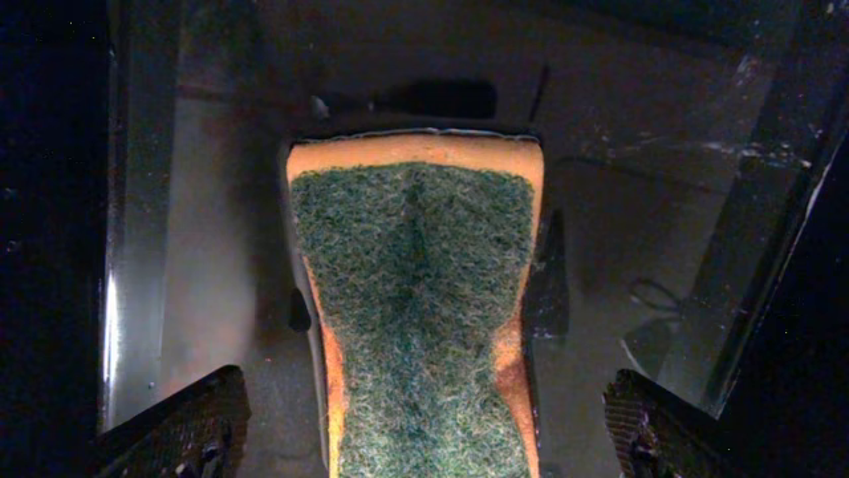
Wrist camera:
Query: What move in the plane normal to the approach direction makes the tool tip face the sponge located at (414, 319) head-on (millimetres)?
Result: Left: 2 millimetres / up: 18 millimetres
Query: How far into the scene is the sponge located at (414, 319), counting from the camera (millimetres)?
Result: 90 millimetres
